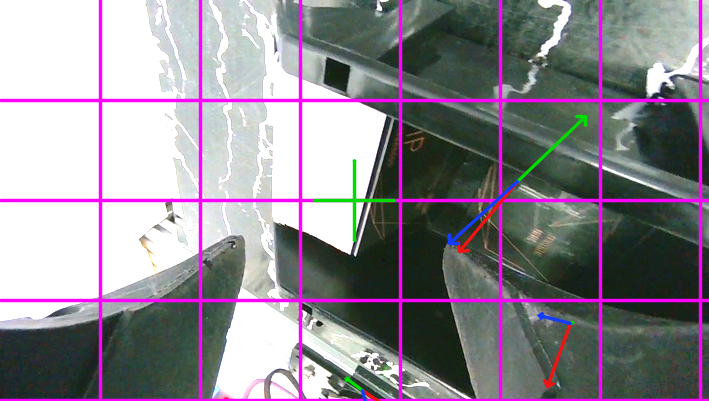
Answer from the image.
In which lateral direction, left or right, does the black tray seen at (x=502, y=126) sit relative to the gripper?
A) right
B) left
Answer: A
